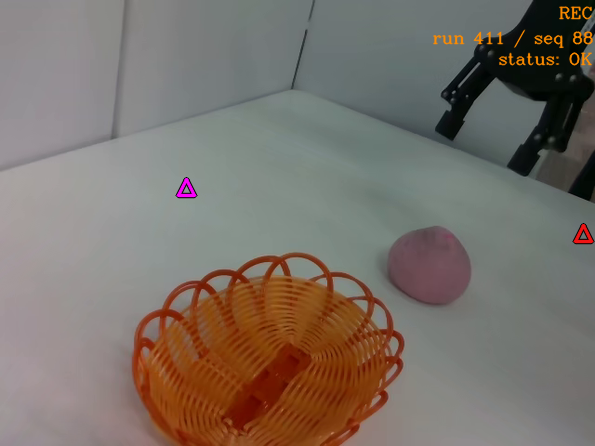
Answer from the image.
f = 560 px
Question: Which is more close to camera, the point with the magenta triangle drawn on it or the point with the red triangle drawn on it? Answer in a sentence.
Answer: The point with the magenta triangle drawn on it is nearer the lens.

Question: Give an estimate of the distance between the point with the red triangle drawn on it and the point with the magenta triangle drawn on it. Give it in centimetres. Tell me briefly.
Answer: Just about 44.5cm.

